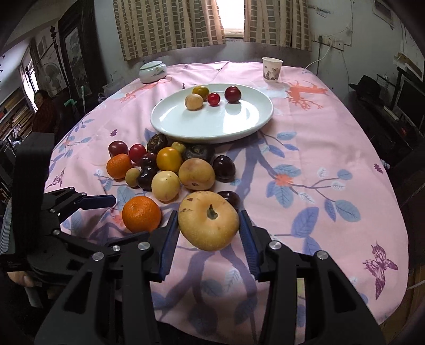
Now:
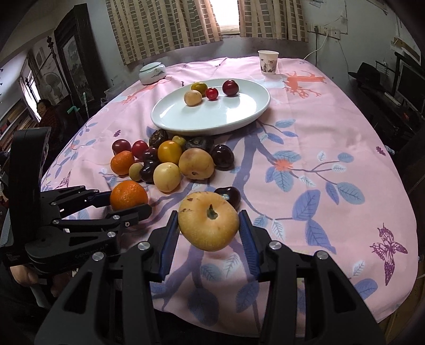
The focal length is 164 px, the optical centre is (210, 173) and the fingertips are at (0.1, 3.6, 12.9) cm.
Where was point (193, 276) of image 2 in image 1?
[193, 291]
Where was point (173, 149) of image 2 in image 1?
[172, 157]
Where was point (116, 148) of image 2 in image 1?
[112, 149]
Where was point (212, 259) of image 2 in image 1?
[213, 274]
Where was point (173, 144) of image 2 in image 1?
[173, 151]
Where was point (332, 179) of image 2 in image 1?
[330, 196]
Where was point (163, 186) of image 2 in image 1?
[162, 195]
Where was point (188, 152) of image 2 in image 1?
[190, 162]
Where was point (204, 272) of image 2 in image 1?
[204, 287]
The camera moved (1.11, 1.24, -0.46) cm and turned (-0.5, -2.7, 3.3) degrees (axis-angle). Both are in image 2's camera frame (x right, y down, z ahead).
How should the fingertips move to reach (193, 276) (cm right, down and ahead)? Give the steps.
Same point in image 1: (193, 291)
Lens distortion: large, but it mostly cancels out here
With the camera's turn undone = (193, 291) rotated by (0.5, 2.7, -3.3) degrees = (208, 289)
Disparity in x = 208 - 193 = 15 px
Pixels from centre = 208 - 210 = -2 px
Depth = (focal length * move right - pixels from centre * move ahead) / disparity = (164 * 1.11 - (-2) * (-0.46)) / 15 = (182.04 - 0.92) / 15 = 181.12 / 15 = 12.1 cm
Right of the camera: about -1.5 cm
Down from the camera: about 9.0 cm
Offset = (right, down, depth) - fingertips = (-1.5, 9.0, 12.1) - (0.1, 3.6, 12.9) = (-1.6, 5.4, -0.8) cm
Between the fingers? no
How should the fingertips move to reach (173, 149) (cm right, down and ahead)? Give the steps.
Same point in image 1: (172, 157)
Lens distortion: small
With the camera's turn undone = (172, 157) rotated by (0.5, 2.7, -3.3) degrees = (179, 158)
Disparity in y = 158 - 149 = 9 px, too small to triangulate
Depth: about 23.0 cm
Right of the camera: about -5.4 cm
Down from the camera: about -3.5 cm
Offset = (right, down, depth) - fingertips = (-5.4, -3.5, 23.0) - (0.1, 3.6, 12.9) = (-5.5, -7.1, 10.1) cm
Between the fingers? no
